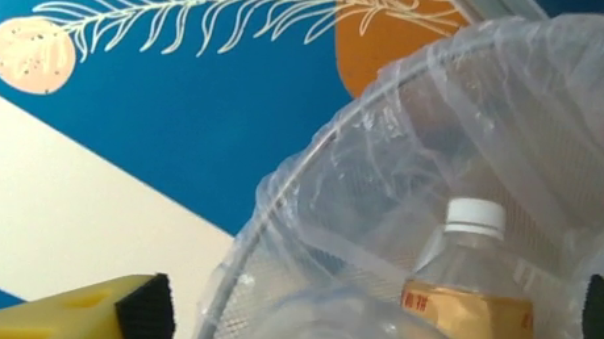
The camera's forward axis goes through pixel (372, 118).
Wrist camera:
What would the coordinates of the bottle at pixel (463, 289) be in the camera's reference frame (x forward, y right, z up), in cm?
(23.7, 4.2, -7.9)

